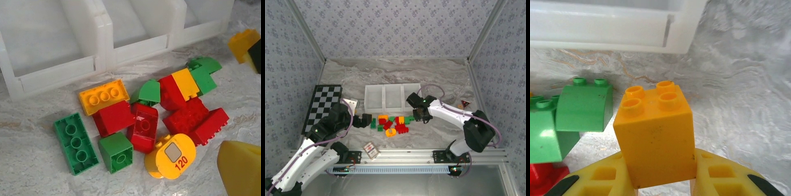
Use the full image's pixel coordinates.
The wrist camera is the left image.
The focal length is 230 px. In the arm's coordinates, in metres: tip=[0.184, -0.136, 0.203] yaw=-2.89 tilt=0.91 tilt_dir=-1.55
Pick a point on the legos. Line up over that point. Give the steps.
Legos: at (145, 122)
Spot straight below the gripper: (58, 167)
Gap right in the image ≈ 0.105 m
Gap up in the image ≈ 0.056 m
Image right, in the arm's axes = (cos(yaw), sin(yaw)) = (cos(-2.89), sin(-2.89)) = (-0.969, -0.249)
Image up, in the arm's axes = (-sin(yaw), cos(yaw)) = (0.249, -0.969)
Move = gap right × image right + gap up × image up = 0.105 × (-0.969, -0.249) + 0.056 × (0.249, -0.969) = (-0.088, -0.080) m
New position = tip + move = (0.184, -0.136) + (-0.088, -0.080) = (0.096, -0.216) m
Length of the move = √((-0.088)² + (-0.080)²) = 0.119 m
Lined up before moving (within 0.02 m)? 0.119 ≥ 0.02, so no
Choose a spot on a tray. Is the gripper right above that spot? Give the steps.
Tray: at (104, 30)
Spot straight below the gripper: (58, 167)
Gap right in the image ≈ 0.033 m
Gap up in the image ≈ 0.146 m
Image right, in the arm's axes = (cos(yaw), sin(yaw)) = (cos(-2.89), sin(-2.89)) = (-0.969, -0.249)
Image up, in the arm's axes = (-sin(yaw), cos(yaw)) = (0.249, -0.969)
Move = gap right × image right + gap up × image up = 0.033 × (-0.969, -0.249) + 0.146 × (0.249, -0.969) = (0.004, -0.150) m
New position = tip + move = (0.184, -0.136) + (0.004, -0.150) = (0.188, -0.286) m
Length of the move = √(0.004² + (-0.150)²) = 0.150 m
Lined up (within 0.02 m)? 0.150 ≥ 0.02, so no
